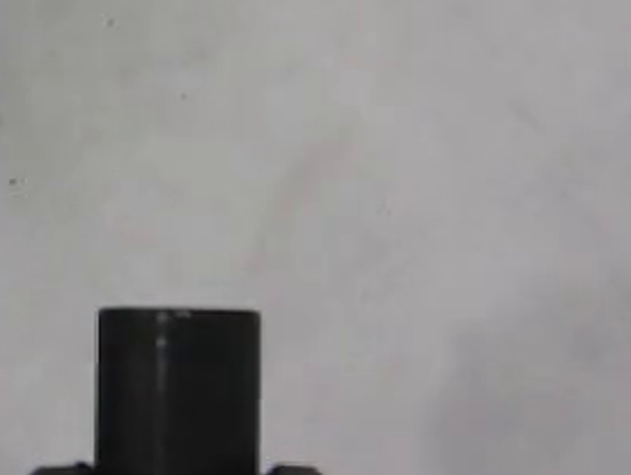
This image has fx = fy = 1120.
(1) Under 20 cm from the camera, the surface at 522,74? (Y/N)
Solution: N
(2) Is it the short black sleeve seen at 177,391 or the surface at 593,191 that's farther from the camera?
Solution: the surface at 593,191
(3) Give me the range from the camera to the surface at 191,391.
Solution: approximately 11.2 cm
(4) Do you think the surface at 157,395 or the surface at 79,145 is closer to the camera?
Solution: the surface at 157,395
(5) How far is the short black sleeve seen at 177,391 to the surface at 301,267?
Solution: approximately 22.3 cm
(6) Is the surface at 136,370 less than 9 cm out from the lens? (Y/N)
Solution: N
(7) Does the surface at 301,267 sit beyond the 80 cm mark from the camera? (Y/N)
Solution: N
